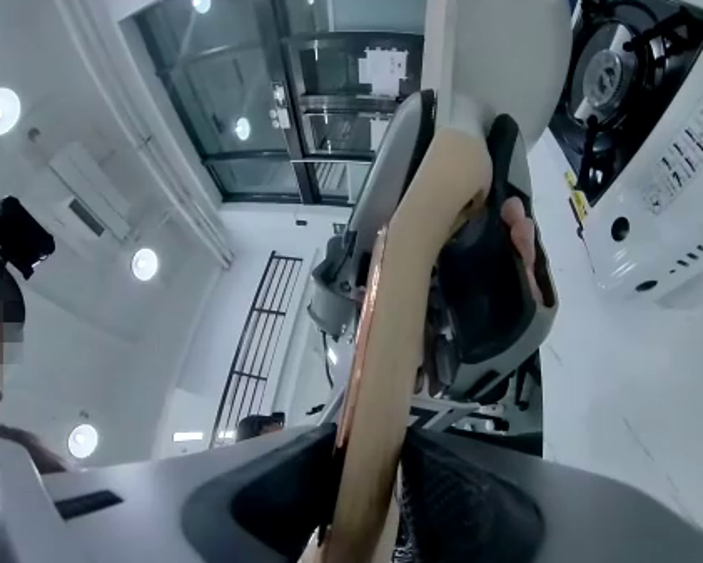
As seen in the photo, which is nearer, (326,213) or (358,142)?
(358,142)

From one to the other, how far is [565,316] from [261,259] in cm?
552.9

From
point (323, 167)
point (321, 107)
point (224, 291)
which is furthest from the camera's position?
point (224, 291)

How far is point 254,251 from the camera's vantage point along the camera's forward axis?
17.896 feet

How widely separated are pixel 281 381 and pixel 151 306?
2982 mm

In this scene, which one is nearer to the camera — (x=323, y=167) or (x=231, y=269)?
(x=323, y=167)

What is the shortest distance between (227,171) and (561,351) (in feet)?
16.52

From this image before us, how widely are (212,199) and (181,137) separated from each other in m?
1.26

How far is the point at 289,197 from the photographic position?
4465mm

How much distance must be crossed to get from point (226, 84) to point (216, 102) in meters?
0.36

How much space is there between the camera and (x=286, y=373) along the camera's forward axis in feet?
12.86

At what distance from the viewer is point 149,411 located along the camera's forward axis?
3.66 meters

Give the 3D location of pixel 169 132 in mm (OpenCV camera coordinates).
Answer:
(-2700, -2228, 3067)

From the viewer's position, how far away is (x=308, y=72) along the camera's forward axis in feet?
8.31

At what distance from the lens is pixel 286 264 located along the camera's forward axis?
5216mm

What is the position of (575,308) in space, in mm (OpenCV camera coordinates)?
(313, 32, 277)

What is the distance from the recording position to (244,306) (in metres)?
4.78

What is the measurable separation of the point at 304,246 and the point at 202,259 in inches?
95.12

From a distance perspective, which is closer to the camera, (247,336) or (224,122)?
(224,122)

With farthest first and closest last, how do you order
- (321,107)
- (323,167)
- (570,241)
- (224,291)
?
(224,291) > (323,167) > (321,107) > (570,241)

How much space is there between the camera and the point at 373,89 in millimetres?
2593

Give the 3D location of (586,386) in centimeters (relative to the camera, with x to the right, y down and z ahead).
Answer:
(28.8, 12.5, 21.8)

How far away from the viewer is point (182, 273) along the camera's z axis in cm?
500.8
